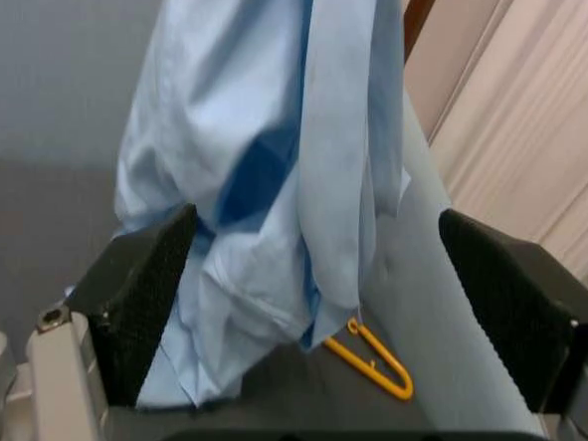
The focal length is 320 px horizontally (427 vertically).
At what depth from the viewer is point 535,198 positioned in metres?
0.894

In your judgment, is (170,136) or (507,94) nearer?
(170,136)

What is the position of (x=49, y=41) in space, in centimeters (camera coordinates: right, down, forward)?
(-37.1, -20.3, 48.6)

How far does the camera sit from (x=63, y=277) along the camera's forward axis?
0.383 metres

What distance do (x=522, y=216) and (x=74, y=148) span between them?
109.5 centimetres

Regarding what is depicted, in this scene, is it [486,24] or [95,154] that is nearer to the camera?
[95,154]

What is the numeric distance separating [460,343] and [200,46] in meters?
0.465

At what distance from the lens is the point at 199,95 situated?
0.215m

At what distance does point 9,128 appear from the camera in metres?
0.511

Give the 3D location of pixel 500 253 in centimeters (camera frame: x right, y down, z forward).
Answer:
(6.1, 0.7, 9.7)

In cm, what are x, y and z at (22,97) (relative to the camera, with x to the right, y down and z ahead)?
(-42.4, -14.4, 50.0)

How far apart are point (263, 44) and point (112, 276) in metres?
0.168

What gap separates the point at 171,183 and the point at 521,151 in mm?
1015

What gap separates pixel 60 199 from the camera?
483mm

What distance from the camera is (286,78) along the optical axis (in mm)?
219

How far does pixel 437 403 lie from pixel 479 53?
89.8 centimetres

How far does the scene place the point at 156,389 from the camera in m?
0.327

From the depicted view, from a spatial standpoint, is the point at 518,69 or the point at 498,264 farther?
the point at 518,69

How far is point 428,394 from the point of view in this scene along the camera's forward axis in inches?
19.99

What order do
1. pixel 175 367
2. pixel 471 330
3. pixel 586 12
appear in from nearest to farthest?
pixel 175 367
pixel 471 330
pixel 586 12

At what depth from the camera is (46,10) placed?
1.541 feet

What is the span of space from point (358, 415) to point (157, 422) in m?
0.256

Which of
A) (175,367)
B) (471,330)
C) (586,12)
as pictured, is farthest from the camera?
(586,12)
